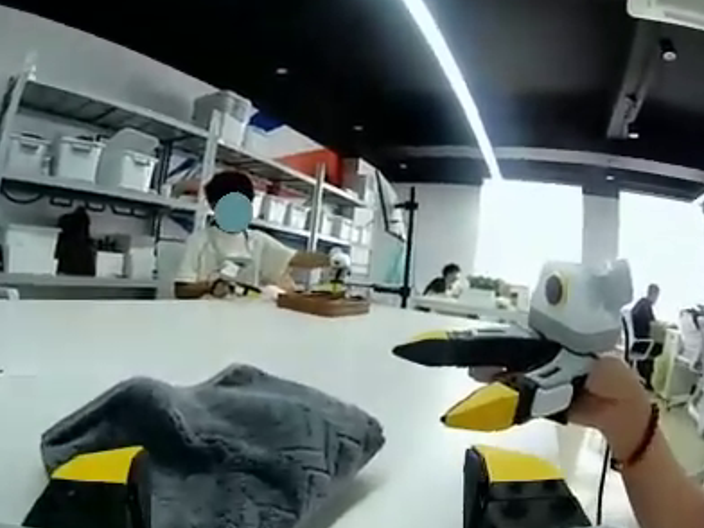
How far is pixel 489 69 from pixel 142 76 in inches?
123.71

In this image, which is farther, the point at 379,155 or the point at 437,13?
the point at 379,155

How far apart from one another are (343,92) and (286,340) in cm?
366.1

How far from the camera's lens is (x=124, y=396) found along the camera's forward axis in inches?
8.62

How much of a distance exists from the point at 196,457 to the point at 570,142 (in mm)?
5318

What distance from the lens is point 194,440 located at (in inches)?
9.00

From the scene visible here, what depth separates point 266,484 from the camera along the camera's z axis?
21.2cm

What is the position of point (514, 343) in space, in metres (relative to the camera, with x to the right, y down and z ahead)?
(0.148, 0.069, 0.313)

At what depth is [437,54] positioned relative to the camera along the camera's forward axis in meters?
2.52

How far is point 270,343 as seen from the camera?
2.691 feet

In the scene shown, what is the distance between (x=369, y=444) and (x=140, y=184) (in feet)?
7.71

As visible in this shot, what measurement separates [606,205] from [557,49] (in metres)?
3.10

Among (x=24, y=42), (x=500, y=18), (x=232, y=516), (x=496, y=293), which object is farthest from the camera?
(x=496, y=293)

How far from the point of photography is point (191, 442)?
0.23 meters

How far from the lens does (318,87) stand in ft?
12.39

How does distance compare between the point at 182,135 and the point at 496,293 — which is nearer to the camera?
the point at 182,135

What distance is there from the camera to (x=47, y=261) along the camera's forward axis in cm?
170.3

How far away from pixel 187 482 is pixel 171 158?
10.500 feet

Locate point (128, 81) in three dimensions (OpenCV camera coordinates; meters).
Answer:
(-1.740, -1.521, 2.417)

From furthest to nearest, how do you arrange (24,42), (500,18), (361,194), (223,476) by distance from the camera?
(361,194) → (500,18) → (24,42) → (223,476)

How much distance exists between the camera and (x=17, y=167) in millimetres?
1491

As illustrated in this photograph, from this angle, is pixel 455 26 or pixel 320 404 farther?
pixel 455 26

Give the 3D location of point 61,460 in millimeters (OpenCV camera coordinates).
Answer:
(-191, 132, 173)
